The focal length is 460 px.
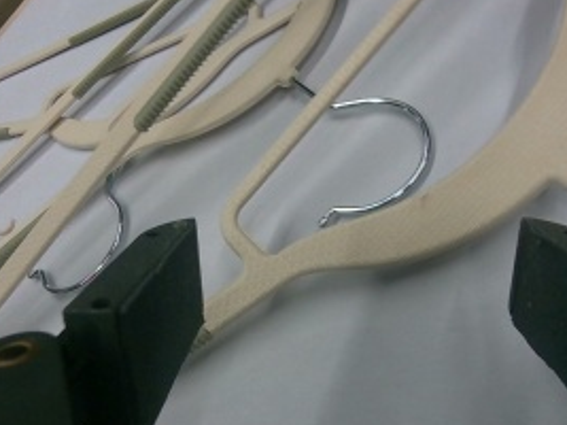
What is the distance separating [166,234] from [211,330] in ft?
0.23

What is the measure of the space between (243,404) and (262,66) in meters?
0.15

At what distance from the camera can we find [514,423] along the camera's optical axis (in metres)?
0.10

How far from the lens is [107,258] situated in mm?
200

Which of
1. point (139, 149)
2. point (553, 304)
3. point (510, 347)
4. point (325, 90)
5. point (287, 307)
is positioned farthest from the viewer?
point (139, 149)

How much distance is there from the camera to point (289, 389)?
136 mm

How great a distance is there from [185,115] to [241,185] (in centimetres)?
6.2

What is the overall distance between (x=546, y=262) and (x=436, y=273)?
0.05 metres

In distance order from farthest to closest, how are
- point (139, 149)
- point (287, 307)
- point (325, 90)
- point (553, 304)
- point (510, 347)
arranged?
1. point (139, 149)
2. point (325, 90)
3. point (287, 307)
4. point (510, 347)
5. point (553, 304)

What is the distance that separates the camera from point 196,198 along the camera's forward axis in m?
0.20

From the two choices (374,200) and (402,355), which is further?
(374,200)

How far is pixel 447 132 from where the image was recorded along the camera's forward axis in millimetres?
156

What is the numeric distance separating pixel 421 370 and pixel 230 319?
0.07 metres

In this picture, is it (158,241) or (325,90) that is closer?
(158,241)

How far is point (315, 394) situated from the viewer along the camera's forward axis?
0.13 meters

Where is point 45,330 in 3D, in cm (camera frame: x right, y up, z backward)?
(-9.8, -4.9, -19.8)

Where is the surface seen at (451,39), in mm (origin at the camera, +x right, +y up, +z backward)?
(66, 68, -177)

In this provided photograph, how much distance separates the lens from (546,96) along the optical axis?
0.451 ft

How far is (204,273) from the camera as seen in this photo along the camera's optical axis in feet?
0.57

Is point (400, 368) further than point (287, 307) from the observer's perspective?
No

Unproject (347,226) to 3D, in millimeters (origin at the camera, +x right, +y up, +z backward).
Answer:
(21, -5, -150)

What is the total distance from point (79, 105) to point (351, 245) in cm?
21.7

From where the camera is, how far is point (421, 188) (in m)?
0.15
